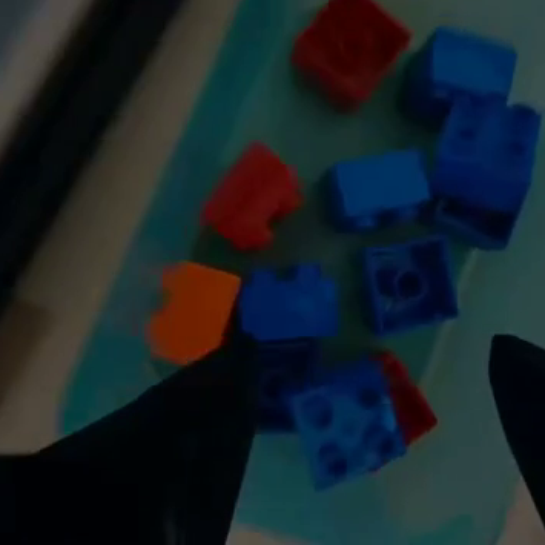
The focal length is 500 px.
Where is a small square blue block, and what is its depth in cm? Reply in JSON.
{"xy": [346, 424], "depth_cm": 15.6}
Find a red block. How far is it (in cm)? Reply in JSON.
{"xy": [350, 46], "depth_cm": 17.6}
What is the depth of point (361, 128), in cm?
19.8
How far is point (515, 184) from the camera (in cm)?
16.7
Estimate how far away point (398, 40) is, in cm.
17.9
